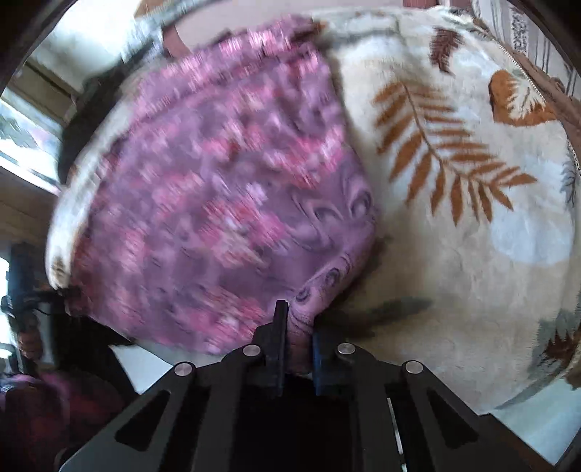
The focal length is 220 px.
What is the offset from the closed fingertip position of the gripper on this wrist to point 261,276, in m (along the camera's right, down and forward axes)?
(-0.024, -0.017, 0.028)

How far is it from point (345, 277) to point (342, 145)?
102 millimetres

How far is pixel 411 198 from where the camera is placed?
135 millimetres

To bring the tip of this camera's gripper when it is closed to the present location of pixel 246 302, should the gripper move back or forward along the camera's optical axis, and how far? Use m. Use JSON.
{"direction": "forward", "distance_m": 0.027}

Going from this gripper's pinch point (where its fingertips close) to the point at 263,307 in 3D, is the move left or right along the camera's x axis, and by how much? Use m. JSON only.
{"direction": "left", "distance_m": 0.023}

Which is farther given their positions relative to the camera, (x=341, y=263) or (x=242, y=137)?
(x=242, y=137)

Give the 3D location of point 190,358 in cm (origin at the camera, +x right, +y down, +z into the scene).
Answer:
(-9.0, 9.5, 16.1)

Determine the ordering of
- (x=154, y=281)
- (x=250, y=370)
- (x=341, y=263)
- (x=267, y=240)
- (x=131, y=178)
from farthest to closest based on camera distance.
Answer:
(x=131, y=178) > (x=154, y=281) > (x=267, y=240) > (x=341, y=263) > (x=250, y=370)

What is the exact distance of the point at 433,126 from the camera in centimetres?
14.0

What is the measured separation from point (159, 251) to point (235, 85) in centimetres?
23.8

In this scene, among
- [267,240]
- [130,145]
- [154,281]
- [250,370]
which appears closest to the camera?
[250,370]

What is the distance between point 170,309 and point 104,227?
0.207 meters

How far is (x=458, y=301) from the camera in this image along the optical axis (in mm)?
111

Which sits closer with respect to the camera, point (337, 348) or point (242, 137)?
point (337, 348)

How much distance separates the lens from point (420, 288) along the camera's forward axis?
0.405ft

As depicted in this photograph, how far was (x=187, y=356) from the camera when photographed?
16.3 centimetres

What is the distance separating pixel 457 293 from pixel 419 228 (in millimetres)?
50

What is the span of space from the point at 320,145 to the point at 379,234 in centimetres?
8.5

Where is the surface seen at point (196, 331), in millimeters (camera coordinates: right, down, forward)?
(-81, 68, 162)

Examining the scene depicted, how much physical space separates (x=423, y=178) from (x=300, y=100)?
5.62 inches

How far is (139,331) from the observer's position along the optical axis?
0.593 feet

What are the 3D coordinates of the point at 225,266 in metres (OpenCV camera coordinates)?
(-0.052, 0.014, 0.164)

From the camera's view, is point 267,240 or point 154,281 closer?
point 267,240

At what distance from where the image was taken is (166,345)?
0.170 m

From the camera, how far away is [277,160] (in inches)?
6.90

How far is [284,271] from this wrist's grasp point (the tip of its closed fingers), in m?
0.033

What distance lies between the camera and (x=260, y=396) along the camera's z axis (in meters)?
0.066
